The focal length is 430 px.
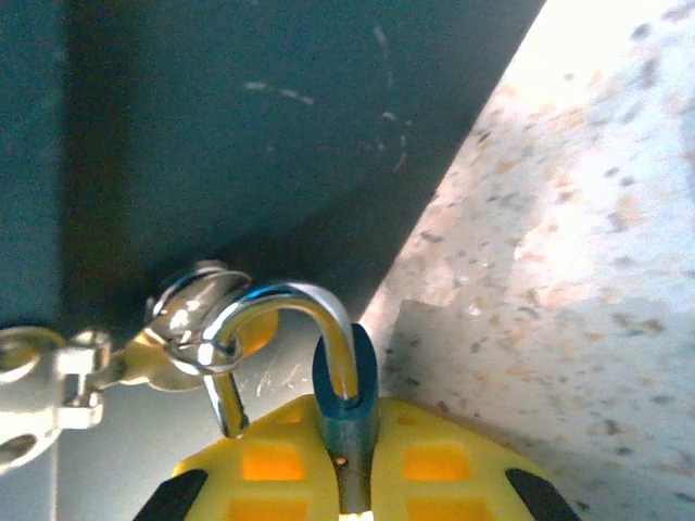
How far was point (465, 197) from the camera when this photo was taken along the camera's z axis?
0.242 ft

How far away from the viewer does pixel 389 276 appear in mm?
88

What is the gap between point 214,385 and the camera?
67 mm

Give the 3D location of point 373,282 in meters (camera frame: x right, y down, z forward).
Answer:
(0.005, 0.004, 0.088)

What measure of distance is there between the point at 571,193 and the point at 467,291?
24 millimetres

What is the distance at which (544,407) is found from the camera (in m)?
0.070

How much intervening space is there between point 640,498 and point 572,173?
1.94 inches

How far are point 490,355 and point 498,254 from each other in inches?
0.72

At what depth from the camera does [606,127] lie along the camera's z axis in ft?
0.189

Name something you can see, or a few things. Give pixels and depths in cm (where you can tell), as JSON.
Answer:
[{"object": "padlock", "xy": [345, 407], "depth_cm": 6.9}, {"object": "metal ring", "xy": [187, 317]}]

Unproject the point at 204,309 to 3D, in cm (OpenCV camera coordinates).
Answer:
(-2.1, 0.7, 6.3)

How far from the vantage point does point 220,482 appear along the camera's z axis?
6.1 cm

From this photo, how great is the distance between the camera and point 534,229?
0.067 meters

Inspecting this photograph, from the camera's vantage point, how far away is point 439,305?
3.19 inches

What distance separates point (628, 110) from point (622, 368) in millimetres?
36
